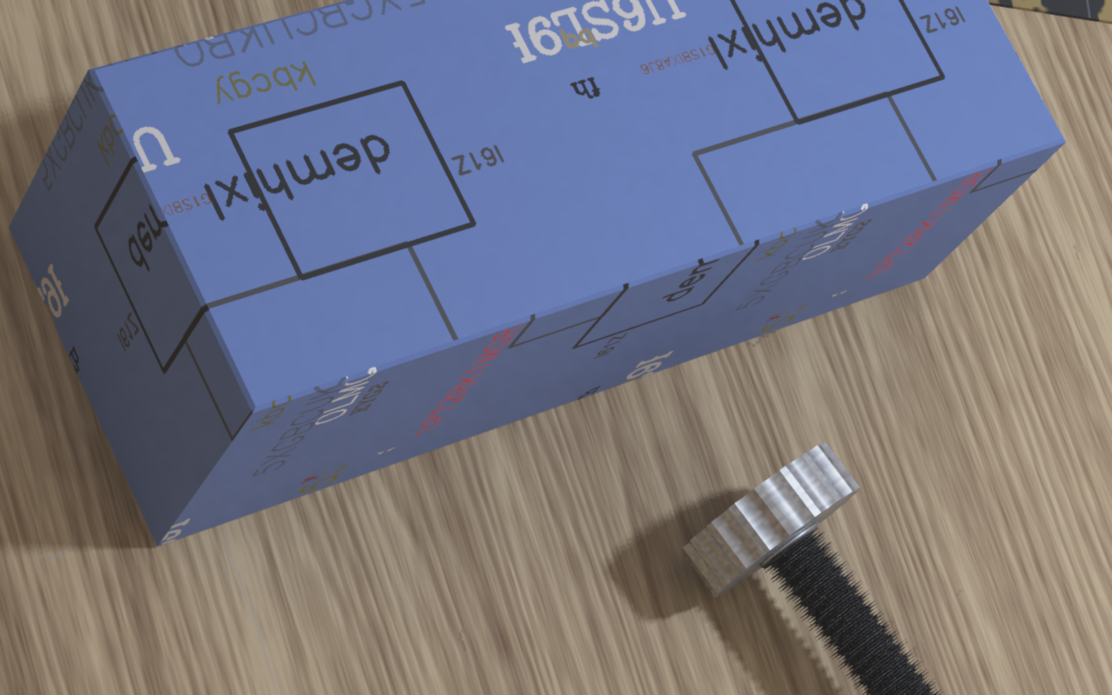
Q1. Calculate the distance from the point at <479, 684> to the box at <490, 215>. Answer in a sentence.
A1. Measured in 3D, the distance from the point at <479, 684> to the box at <490, 215> is 10cm.

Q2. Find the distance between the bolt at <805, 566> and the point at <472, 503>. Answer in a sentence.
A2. The vector from the bolt at <805, 566> to the point at <472, 503> has a length of 7cm.

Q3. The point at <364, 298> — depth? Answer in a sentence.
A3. The range from the camera to the point at <364, 298> is 65cm.

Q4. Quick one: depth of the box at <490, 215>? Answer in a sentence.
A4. The scene depth at the box at <490, 215> is 67cm.

